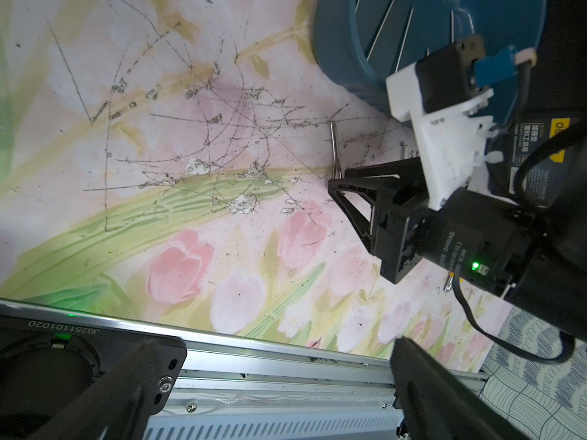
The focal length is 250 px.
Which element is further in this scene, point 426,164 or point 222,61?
point 222,61

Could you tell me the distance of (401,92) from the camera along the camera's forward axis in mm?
167

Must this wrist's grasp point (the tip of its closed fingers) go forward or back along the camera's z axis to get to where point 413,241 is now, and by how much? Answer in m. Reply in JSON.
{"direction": "forward", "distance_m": 0.091}

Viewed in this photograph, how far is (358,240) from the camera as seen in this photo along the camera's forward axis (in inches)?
12.66

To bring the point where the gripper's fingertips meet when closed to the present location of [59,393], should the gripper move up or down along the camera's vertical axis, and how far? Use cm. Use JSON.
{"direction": "down", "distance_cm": 6.1}

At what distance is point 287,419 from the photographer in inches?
13.34

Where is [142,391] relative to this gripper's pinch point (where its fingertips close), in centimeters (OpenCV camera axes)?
(-4.5, 0.7, -1.4)

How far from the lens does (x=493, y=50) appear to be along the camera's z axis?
301 millimetres

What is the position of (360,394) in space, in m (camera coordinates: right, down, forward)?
(0.107, 0.264, 0.414)

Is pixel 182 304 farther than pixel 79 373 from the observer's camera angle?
Yes

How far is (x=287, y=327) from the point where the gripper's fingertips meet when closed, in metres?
0.217

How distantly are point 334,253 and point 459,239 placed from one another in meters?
0.150

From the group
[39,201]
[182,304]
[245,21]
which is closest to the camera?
[39,201]

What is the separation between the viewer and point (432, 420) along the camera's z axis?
83mm

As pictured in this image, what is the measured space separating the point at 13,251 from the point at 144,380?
16.1 cm

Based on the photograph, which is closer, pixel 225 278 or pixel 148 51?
pixel 148 51

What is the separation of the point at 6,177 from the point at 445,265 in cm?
29.9

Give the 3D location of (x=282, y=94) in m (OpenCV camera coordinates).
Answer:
(-0.011, -0.107, 0.221)

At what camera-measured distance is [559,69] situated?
1.027 feet

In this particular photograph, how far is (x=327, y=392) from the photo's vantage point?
0.370m

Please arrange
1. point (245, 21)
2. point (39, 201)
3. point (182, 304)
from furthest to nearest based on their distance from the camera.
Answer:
point (182, 304), point (245, 21), point (39, 201)

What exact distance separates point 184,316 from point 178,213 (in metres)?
0.096

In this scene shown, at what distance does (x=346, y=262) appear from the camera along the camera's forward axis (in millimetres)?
321

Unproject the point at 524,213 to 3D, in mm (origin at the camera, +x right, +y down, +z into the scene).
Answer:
(140, -4, 162)

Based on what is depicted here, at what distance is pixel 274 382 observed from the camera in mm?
314

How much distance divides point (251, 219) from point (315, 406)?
0.288 metres

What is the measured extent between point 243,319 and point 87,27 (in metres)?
0.258
